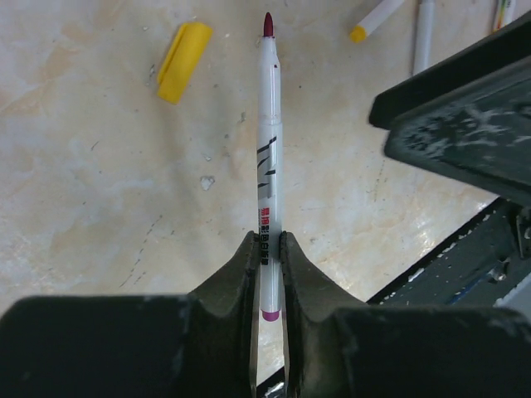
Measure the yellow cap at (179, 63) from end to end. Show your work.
True size ≈ 4.1 cm
Edges: (162, 98), (199, 23)
Size in pixels = sqrt((199 - 162)^2 + (98 - 23)^2) = 84 px
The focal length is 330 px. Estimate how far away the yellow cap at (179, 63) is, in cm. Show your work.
Depth = focal length * true size / size in pixels = 330 * 4.1 / 84 = 16.1 cm
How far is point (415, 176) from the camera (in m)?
0.260
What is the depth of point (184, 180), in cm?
18.6
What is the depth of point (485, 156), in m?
0.093
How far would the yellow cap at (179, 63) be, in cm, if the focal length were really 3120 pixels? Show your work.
Depth = focal length * true size / size in pixels = 3120 * 4.1 / 84 = 152.3 cm
